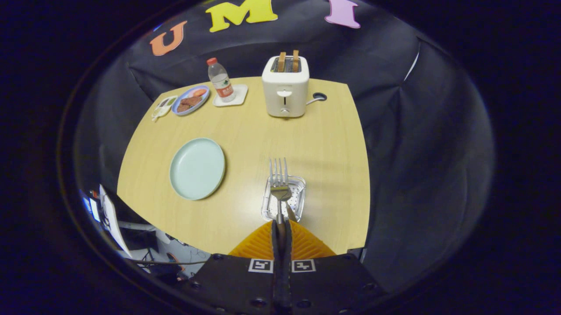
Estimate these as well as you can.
**Question:** From where this photo was taken, how far away is the pale green plate at (197,168)? A rough figure will do.
**Answer:** approx. 0.37 m

**Question:** Estimate how far the pale green plate at (197,168) lies from point (335,240) in the physical scene. A rough figure will do.
**Answer:** approx. 0.45 m

**Question:** Compare the depth of point (306,123) and point (335,240); which is closer to the camera?
**Answer:** point (335,240)

